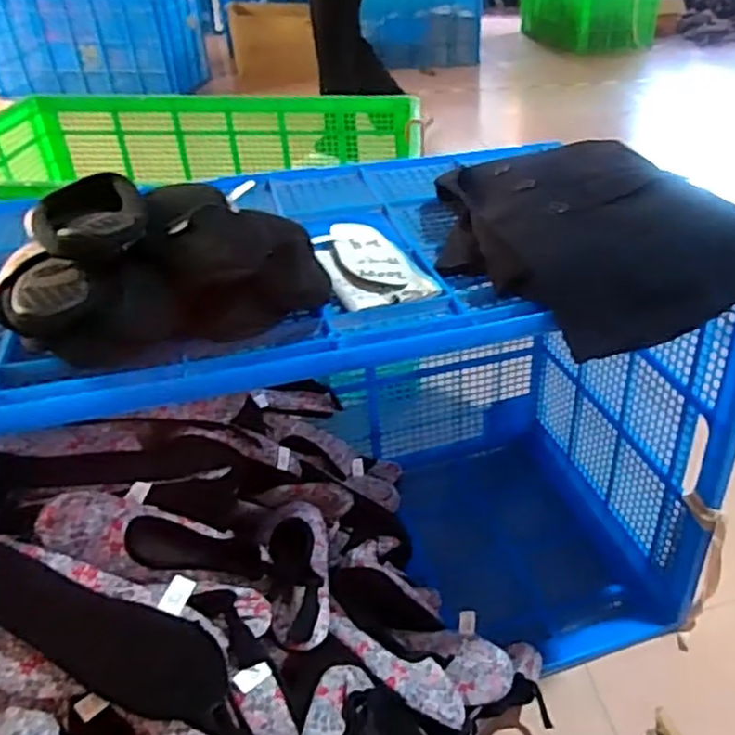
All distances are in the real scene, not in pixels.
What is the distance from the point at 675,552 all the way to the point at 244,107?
1.55 m

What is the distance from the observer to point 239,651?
73.8 centimetres

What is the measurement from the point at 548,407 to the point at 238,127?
115.0 centimetres

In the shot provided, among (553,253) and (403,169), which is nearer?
(553,253)

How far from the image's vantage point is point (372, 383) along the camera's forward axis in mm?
1314

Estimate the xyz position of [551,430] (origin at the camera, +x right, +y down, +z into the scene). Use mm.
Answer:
(381, 126, 1384)

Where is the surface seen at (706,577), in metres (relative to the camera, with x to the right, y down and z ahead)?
(0.523, 0.322, 1.009)

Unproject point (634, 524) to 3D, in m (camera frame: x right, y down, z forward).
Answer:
(0.469, 0.273, 1.163)

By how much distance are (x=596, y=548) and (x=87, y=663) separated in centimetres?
89.6

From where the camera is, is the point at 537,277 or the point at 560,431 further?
the point at 560,431

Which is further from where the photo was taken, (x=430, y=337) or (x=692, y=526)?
(x=692, y=526)

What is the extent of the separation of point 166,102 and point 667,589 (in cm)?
172.5

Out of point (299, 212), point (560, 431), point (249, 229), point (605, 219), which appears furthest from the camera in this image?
point (560, 431)

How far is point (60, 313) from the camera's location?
2.040 feet

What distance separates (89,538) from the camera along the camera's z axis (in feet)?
2.50

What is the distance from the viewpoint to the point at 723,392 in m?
0.86

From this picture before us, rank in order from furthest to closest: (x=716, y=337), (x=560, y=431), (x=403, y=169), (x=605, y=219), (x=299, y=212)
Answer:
(x=560, y=431) > (x=403, y=169) > (x=299, y=212) > (x=716, y=337) > (x=605, y=219)

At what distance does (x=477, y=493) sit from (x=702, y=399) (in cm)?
59.7

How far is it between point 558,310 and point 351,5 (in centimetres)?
228.0

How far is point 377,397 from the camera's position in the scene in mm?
1338

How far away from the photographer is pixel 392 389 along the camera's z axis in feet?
4.49

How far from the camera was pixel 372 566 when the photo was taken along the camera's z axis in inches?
35.75

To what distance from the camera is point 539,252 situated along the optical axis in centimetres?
70.9
